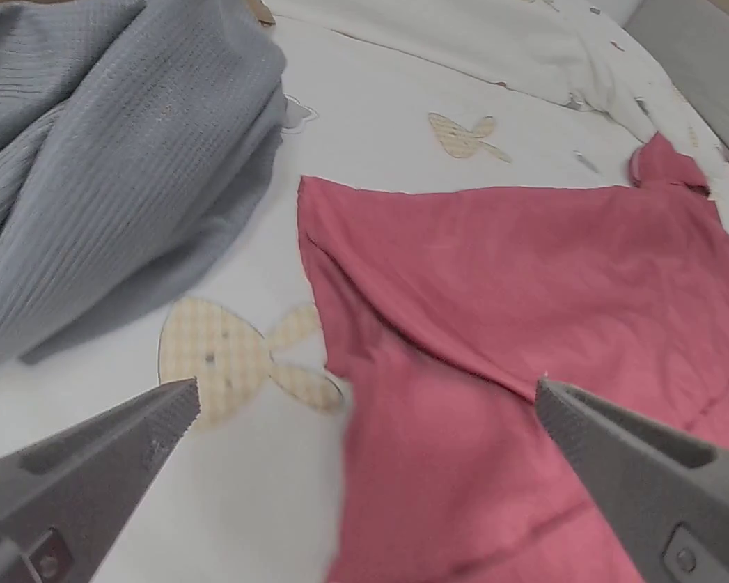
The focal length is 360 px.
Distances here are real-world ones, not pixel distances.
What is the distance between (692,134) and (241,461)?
75.5cm

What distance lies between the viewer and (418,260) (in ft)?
0.65

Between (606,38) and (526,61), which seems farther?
(606,38)

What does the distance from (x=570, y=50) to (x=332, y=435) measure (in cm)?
53.1

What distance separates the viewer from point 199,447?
13.5cm

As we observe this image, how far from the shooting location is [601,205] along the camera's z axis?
0.24m

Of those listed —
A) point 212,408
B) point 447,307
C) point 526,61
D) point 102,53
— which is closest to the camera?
point 102,53

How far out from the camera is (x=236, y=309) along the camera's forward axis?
0.17 meters

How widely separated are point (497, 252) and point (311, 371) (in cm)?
13.3

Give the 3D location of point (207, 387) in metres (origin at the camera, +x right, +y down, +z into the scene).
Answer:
(-0.065, 0.042, 0.146)

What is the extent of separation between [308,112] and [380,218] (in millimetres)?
112

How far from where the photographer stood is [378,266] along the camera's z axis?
0.588 feet

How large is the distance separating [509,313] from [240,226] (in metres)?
0.15

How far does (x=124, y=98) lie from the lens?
0.09 metres

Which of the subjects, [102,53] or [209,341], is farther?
[209,341]

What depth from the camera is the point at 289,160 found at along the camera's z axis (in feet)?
0.71

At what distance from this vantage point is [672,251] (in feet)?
0.93

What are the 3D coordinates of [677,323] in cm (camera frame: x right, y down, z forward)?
(26.5, 4.1, 25.4)

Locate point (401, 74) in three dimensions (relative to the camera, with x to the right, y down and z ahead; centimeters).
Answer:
(3.8, -21.6, 31.8)

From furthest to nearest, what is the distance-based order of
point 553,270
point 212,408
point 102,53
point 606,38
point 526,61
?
point 606,38
point 526,61
point 553,270
point 212,408
point 102,53

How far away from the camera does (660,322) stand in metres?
0.24

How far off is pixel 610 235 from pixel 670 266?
0.10 meters

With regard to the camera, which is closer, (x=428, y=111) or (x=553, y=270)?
(x=553, y=270)
